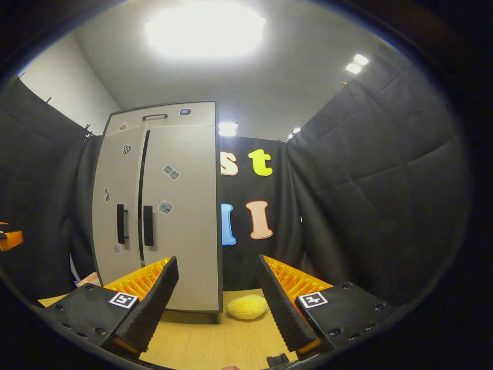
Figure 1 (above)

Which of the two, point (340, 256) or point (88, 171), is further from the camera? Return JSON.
{"result": "point (88, 171)"}
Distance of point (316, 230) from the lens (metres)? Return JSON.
{"result_m": 0.956}
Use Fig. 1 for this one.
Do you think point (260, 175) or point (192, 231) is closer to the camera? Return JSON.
{"result": "point (192, 231)"}
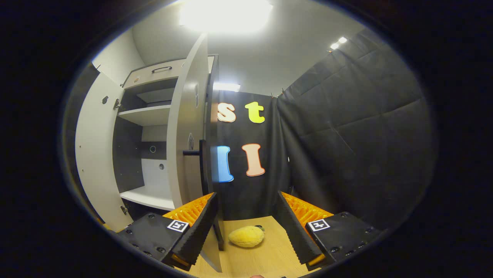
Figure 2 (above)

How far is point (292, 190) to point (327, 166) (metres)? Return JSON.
{"result_m": 0.446}
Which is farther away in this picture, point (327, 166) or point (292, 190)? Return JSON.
{"result": "point (292, 190)"}
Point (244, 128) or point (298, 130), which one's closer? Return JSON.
{"result": "point (298, 130)"}
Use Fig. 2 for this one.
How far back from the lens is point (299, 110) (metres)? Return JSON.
{"result_m": 0.881}
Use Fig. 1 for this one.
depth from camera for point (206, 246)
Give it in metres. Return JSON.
{"result_m": 0.471}
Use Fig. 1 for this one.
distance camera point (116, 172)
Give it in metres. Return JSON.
{"result_m": 0.487}
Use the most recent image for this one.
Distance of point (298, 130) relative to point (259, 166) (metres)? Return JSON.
{"result_m": 0.447}
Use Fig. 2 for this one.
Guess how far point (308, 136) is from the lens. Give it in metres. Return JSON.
{"result_m": 0.796}
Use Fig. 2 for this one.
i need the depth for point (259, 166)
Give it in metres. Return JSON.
{"result_m": 0.976}
